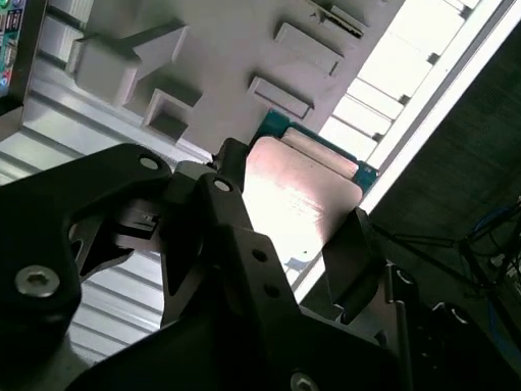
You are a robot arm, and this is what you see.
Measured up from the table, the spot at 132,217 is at 27.1 cm.
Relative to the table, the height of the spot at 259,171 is 23.1 cm.
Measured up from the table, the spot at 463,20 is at 0.0 cm.
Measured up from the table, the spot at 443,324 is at 28.3 cm.
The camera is 35.9 cm above the table.
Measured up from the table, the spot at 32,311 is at 31.6 cm.
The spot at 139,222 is 27.0 cm above the table.
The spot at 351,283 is 25.6 cm above the table.
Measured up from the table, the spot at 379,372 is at 30.5 cm.
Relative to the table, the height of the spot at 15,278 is 31.2 cm.
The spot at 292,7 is 0.0 cm above the table.
